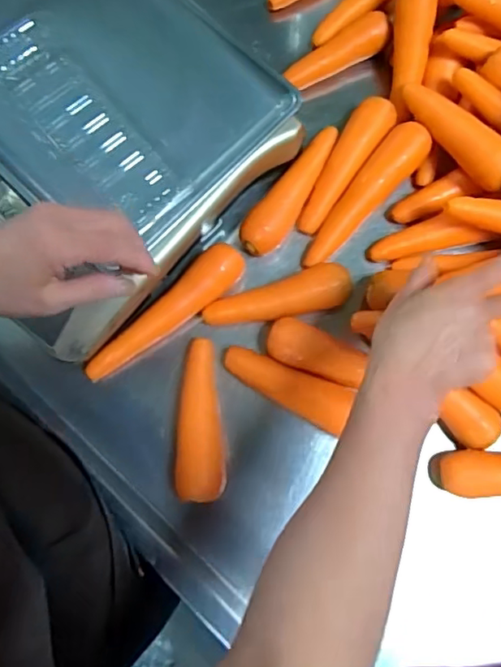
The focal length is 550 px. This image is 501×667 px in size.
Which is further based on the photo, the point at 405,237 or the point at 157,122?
the point at 405,237

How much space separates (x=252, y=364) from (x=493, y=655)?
35.2cm

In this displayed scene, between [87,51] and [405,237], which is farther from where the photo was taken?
[405,237]

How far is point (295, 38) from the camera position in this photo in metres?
0.662

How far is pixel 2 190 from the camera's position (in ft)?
1.720

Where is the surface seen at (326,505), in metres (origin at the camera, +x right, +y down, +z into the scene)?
(0.047, 0.102, 0.349)

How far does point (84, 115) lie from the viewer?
504 millimetres

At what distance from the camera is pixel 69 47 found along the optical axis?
20.14 inches

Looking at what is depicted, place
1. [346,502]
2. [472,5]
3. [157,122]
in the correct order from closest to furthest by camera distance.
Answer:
[346,502]
[157,122]
[472,5]

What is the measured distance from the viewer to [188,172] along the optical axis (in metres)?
0.491

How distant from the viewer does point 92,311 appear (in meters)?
0.519

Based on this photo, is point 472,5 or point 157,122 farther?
point 472,5

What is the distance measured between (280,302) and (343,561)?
10.96 inches

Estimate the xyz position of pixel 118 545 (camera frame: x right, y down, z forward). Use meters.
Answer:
(-0.104, 0.167, 0.479)

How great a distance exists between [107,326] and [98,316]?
13mm

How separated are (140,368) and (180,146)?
232mm

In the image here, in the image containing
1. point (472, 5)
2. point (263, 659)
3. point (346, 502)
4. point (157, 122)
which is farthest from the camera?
point (472, 5)

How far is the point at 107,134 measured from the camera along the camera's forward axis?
503 mm

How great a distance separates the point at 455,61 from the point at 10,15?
457mm

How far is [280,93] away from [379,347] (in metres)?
0.266

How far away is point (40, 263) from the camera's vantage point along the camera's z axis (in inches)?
14.17

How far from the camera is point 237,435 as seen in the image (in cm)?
57.4

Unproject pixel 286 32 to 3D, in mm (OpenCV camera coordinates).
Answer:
(45, -383, 660)
